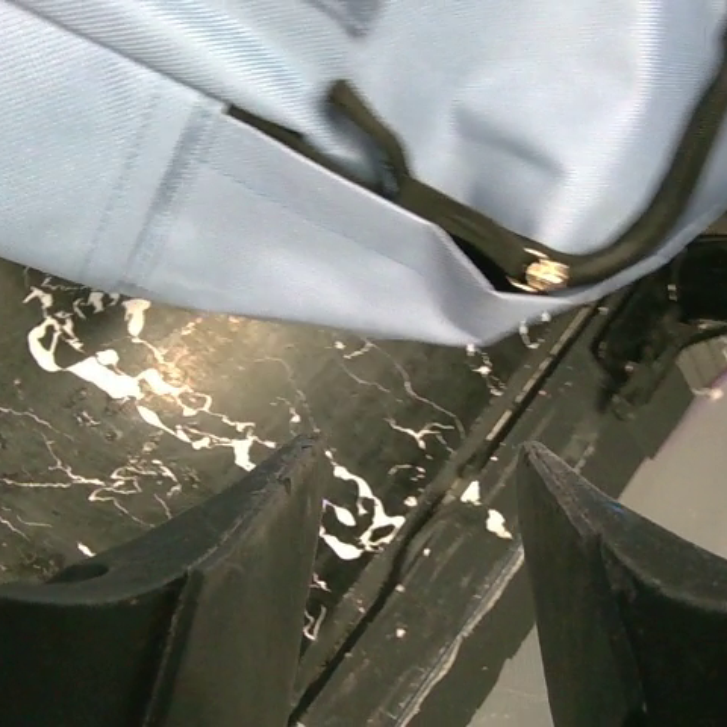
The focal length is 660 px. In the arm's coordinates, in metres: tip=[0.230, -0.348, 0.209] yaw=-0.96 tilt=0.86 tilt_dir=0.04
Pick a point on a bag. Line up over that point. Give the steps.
Bag: at (176, 137)
Where the gripper would land: (205, 340)
Gap right in the picture ≈ -0.034 m
Gap up in the picture ≈ 0.073 m
Picture right, in the arm's axes = (cos(yaw), sin(yaw)) = (cos(-0.96), sin(-0.96)) = (0.574, -0.819)
Picture up, in the arm's axes = (-sin(yaw), cos(yaw)) = (0.819, 0.574)
Move = gap right × picture right + gap up × picture up = -0.034 × (0.574, -0.819) + 0.073 × (0.819, 0.574) = (0.040, 0.070) m
New position = tip + move = (0.230, -0.348) + (0.040, 0.070) = (0.270, -0.278) m
Length of the move = √(0.040² + 0.070²) = 0.081 m
Already lined up (within 0.02 m)? 0.081 ≥ 0.02, so no
